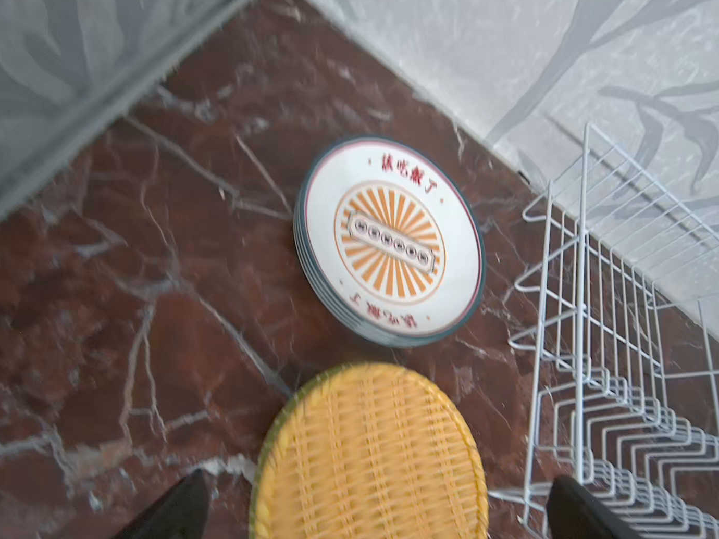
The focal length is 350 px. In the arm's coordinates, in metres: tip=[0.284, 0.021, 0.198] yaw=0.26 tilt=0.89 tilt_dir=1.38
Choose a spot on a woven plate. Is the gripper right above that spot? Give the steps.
Woven plate: pixel (369, 511)
Where the gripper would land: (250, 445)
Offset right in the picture ≈ 0.084 m
Offset up in the picture ≈ -0.043 m
Picture right, in the arm's axes = (cos(yaw), sin(yaw)) = (cos(0.26), sin(0.26)) = (0.966, 0.257)
Picture up, in the arm's axes = (-sin(yaw), cos(yaw)) = (-0.257, 0.966)
Move = offset right × picture right + offset up × picture up = 0.084 × (0.966, 0.257) + (-0.043) × (-0.257, 0.966) = (0.092, -0.020) m
Target = tip + move = (0.284, 0.021) + (0.092, -0.020) = (0.376, 0.001) m
Distance to move = √(0.092² + (-0.020)²) = 0.094 m
Lined up (within 0.02 m)? 0.094 ≥ 0.02, so no
